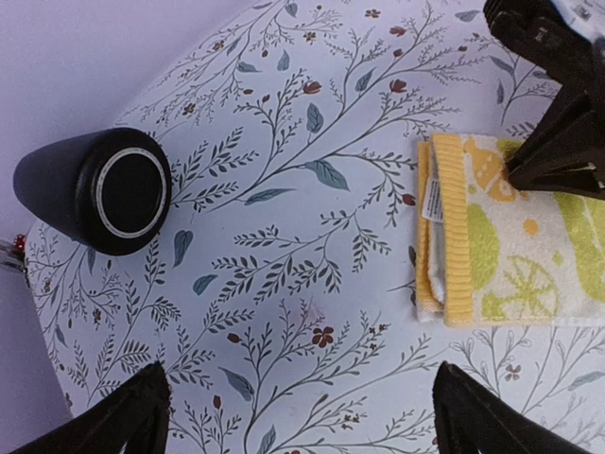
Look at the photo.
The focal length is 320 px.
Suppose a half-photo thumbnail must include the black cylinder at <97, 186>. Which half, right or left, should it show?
Left

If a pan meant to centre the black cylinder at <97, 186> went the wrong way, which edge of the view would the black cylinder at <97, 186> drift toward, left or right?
Left

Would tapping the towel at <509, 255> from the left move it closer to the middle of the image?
No

